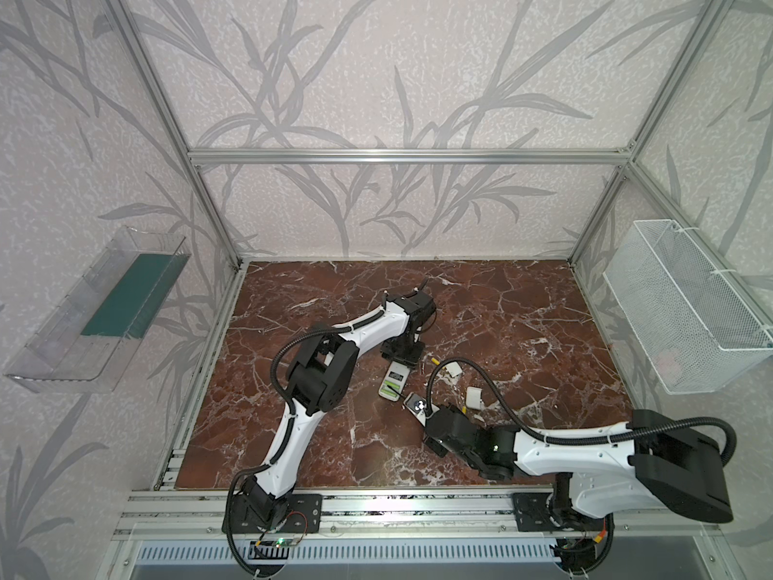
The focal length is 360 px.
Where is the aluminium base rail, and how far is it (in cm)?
(145, 514), 76.9 cm
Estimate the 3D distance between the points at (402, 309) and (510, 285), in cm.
58.4
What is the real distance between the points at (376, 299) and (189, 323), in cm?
54.8
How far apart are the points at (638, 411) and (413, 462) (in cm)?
50.7
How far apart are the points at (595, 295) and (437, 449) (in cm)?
80.2
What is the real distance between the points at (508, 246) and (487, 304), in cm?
27.0
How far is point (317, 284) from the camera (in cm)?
118.2
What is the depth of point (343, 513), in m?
0.767
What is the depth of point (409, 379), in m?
0.967
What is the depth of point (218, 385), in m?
0.954
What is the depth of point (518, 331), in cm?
106.9
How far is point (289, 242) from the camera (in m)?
1.241
